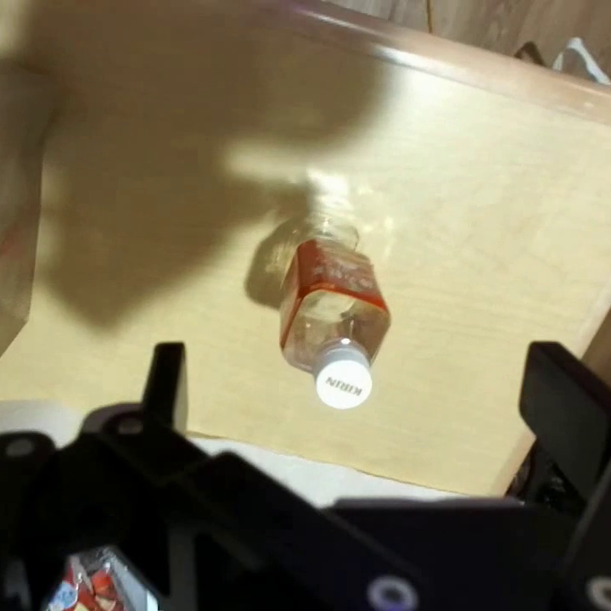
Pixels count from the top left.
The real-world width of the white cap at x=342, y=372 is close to 2.9 centimeters.
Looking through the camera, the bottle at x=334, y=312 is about 37.4 centimeters away.
